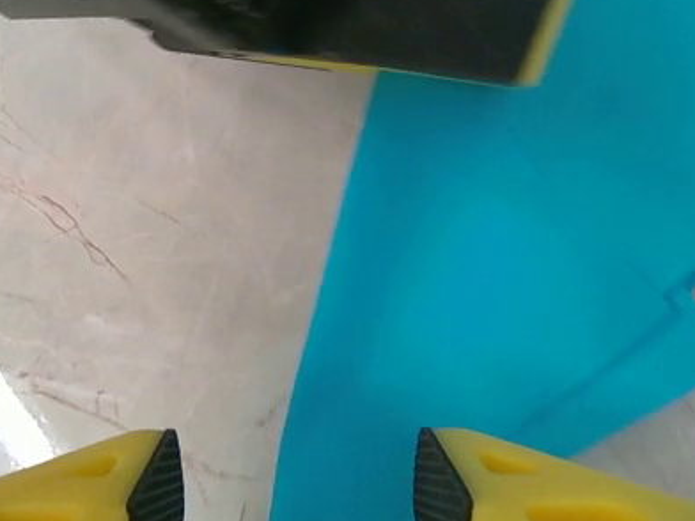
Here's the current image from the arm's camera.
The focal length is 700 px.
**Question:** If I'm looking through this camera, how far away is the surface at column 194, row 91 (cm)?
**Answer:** 17 cm from the camera.

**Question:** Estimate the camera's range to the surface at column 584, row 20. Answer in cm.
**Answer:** The camera is 16 cm from the surface at column 584, row 20.

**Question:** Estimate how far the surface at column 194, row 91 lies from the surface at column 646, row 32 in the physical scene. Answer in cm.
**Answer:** ~11 cm

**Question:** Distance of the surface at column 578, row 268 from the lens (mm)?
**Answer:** The camera is 150 mm from the surface at column 578, row 268.

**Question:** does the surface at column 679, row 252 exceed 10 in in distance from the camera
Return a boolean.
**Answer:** false

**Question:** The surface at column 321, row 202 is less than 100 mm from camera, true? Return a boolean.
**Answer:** false

